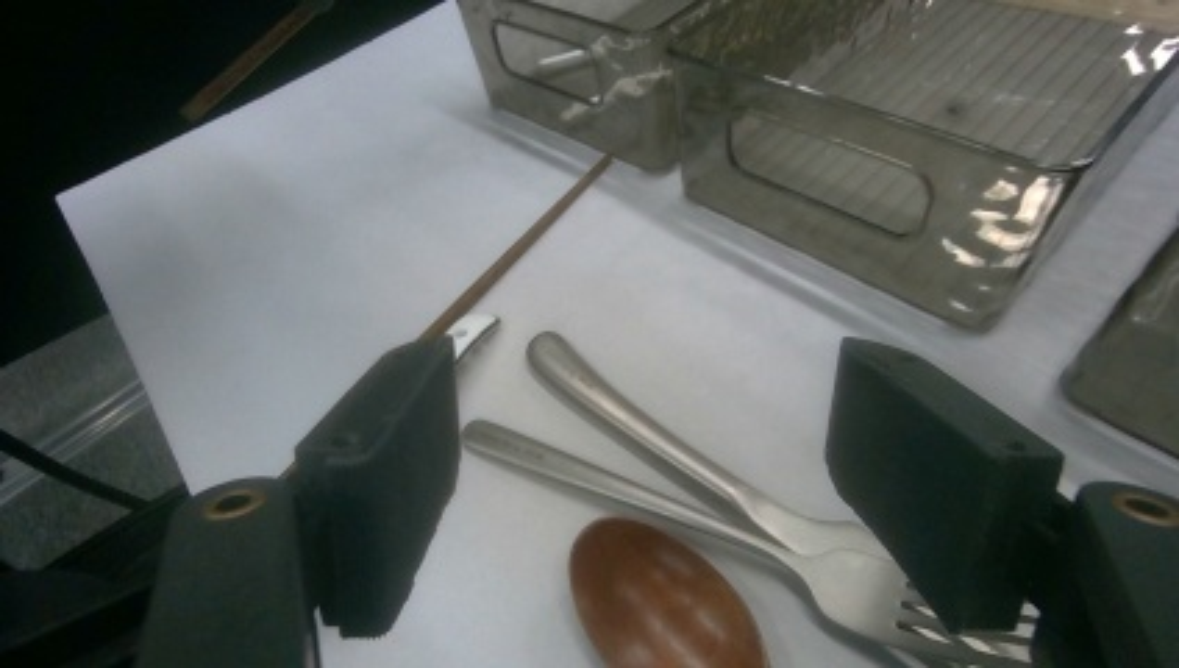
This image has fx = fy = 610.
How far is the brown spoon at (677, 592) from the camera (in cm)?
17.4
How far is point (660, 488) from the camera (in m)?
0.21
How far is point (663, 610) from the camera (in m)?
0.17
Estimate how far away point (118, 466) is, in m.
1.10
